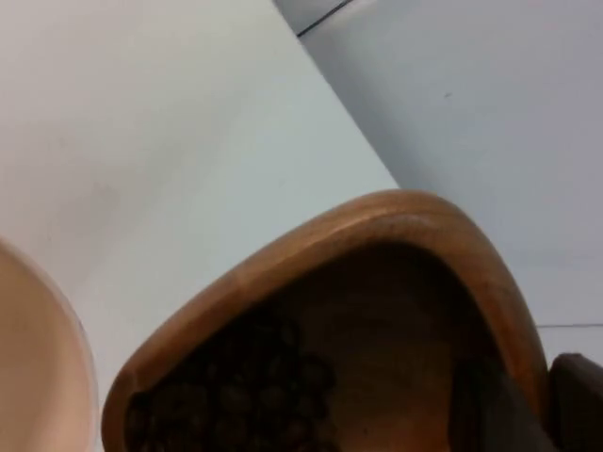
**Which object has the greater depth, the point at (561, 62) or the point at (344, 282)?
1. the point at (344, 282) 2. the point at (561, 62)**
2.

**Length of the straight line joining the point at (495, 243) and the point at (344, 282)?
1. 1219 mm 2. 1874 mm 3. 515 mm 4. 792 mm**
3.

**Quick check: how far is the point at (154, 145) from the point at (122, 38)?
1. 49 mm 2. 77 mm**
2.

**Distance, the point at (451, 242) to the point at (575, 118)?
1. 411 mm 2. 1891 mm 3. 4057 mm 4. 882 mm**
1.

**What's the depth to the point at (575, 118)?
1. 182 mm 2. 288 mm 3. 456 mm**
3.

**the camera and the point at (451, 242) more than 60 mm apart?
1. No 2. Yes**
2.

**The point at (122, 38) — depth?
1. 406 mm 2. 1412 mm 3. 757 mm 4. 217 mm**
1.

**Relative to the camera, is the point at (154, 145) nearer than the point at (495, 243)?
1. Yes 2. No**
1.

